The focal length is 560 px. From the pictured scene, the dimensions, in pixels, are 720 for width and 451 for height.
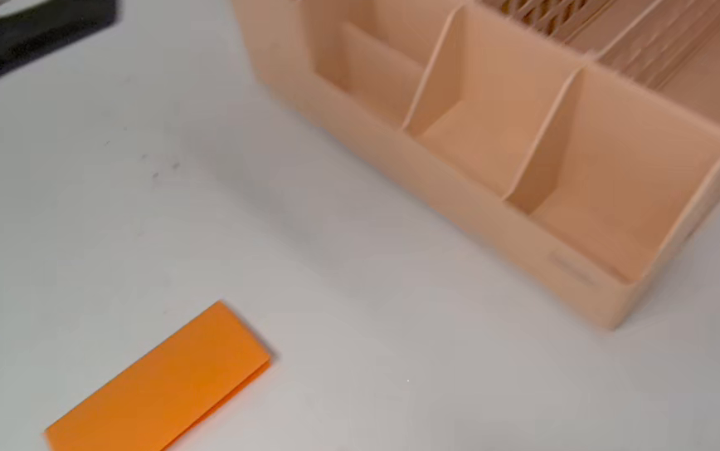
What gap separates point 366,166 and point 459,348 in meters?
0.148

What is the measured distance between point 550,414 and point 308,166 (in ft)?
0.750

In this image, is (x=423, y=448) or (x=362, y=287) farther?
(x=362, y=287)

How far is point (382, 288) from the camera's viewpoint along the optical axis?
0.343 metres

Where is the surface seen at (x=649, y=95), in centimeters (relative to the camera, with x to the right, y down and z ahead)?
(14.6, -5.8, 29.1)

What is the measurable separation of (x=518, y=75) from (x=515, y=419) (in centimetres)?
18.4

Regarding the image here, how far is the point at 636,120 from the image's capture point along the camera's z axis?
0.303 meters

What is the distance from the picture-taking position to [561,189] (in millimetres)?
361

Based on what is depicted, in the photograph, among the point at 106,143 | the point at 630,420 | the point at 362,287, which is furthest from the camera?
the point at 106,143

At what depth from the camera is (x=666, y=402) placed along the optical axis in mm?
281

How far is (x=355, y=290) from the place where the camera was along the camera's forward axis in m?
0.344

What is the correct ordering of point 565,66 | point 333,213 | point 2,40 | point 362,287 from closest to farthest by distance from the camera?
point 2,40, point 565,66, point 362,287, point 333,213

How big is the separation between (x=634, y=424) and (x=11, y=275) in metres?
0.394

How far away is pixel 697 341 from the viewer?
11.82 inches

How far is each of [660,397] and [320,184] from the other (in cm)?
24.7

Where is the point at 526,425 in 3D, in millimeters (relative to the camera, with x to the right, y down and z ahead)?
(89, 99, 281)

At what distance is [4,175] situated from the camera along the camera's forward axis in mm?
438

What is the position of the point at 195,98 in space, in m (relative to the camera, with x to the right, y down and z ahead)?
(-0.128, -0.088, 0.470)

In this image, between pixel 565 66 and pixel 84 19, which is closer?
pixel 84 19

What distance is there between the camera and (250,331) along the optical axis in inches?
13.14

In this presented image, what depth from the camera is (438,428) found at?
28.5 centimetres

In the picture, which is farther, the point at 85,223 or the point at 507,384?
the point at 85,223

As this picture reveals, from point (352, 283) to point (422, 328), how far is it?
0.173 feet
